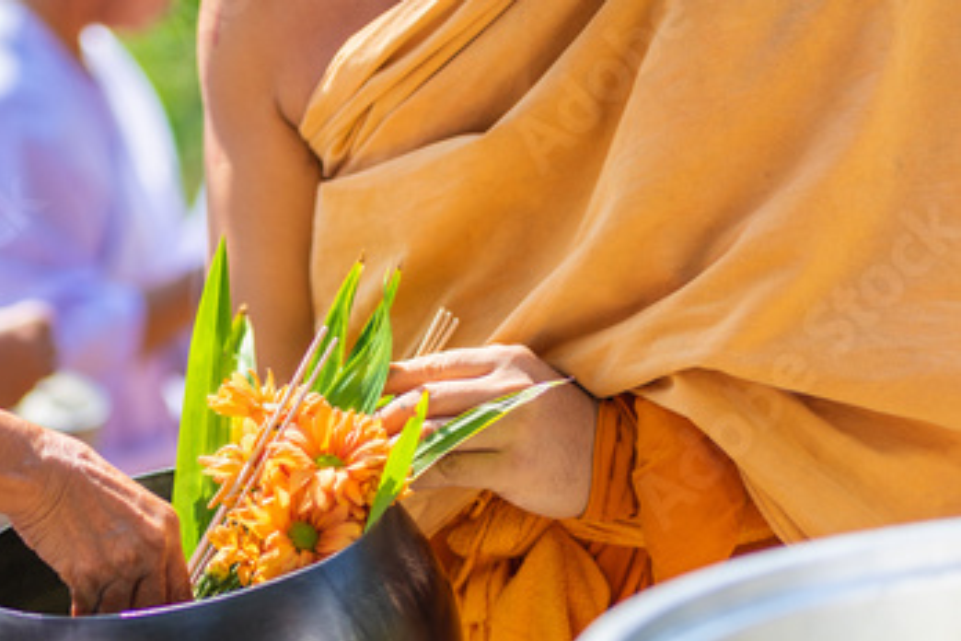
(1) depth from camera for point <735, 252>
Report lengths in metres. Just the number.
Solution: 1.30
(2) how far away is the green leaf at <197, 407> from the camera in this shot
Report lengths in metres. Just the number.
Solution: 1.37
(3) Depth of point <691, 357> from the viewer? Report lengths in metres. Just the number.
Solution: 1.30
